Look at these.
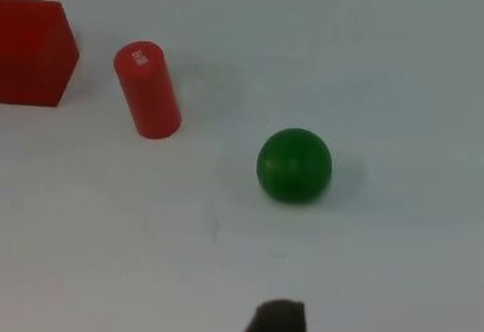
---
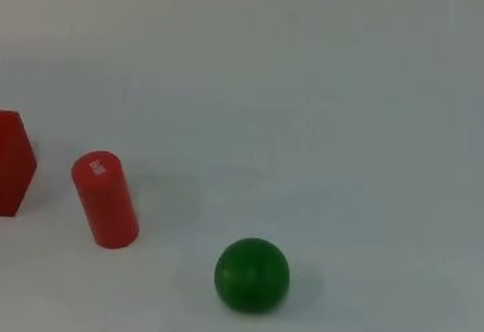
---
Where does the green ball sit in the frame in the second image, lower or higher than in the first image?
lower

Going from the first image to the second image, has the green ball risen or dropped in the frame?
dropped

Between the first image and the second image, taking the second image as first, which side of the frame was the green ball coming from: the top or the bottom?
the bottom

